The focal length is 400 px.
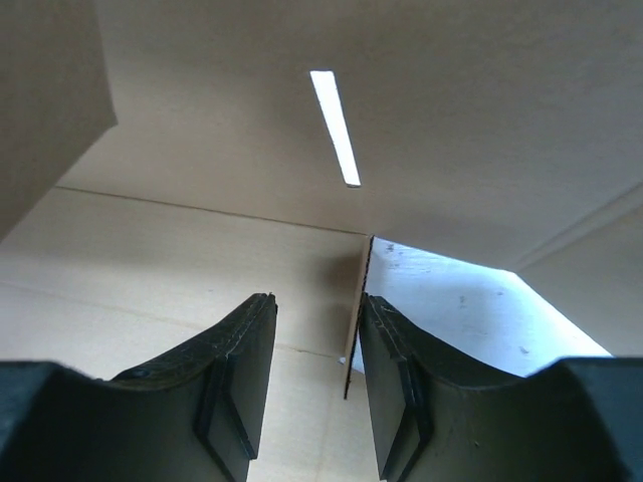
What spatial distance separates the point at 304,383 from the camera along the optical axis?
0.609 ft

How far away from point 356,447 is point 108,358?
13.7 cm

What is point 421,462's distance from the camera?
0.069 meters

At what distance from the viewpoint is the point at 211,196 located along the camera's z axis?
18.4 cm

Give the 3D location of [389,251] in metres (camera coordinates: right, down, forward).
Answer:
(0.032, 0.006, 0.184)

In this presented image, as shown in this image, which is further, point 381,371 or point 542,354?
point 542,354

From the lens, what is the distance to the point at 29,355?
220 millimetres

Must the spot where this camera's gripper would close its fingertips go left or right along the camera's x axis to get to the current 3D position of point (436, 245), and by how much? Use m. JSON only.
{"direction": "right", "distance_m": 0.054}

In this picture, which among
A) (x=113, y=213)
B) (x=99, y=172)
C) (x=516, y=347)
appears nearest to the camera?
(x=516, y=347)

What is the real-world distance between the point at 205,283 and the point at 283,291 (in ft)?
0.139

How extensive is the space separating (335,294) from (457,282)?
0.183 ft

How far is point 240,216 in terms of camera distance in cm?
20.3

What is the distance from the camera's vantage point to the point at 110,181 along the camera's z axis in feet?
0.648

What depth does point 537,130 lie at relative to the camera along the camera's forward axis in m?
0.090

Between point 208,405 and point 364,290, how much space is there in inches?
4.72

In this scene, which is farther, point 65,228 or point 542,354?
point 65,228

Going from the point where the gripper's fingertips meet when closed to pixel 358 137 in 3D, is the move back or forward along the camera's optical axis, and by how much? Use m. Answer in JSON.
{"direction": "back", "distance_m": 0.039}

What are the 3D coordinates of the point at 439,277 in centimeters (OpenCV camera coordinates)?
(5.4, 1.7, 17.8)

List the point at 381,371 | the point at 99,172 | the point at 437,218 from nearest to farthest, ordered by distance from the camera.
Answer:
the point at 381,371
the point at 437,218
the point at 99,172

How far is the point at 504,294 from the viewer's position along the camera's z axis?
0.171 meters

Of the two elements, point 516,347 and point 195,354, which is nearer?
point 195,354

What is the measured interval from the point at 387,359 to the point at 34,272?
0.732 feet

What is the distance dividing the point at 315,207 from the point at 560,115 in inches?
3.94

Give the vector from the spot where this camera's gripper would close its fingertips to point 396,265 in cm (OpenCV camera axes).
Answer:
(3.8, -0.7, 3.3)

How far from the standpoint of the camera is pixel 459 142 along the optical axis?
0.331 ft

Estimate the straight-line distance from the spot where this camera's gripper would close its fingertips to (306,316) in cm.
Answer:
4.4

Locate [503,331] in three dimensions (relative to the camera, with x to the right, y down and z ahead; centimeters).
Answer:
(7.9, 4.0, 16.9)
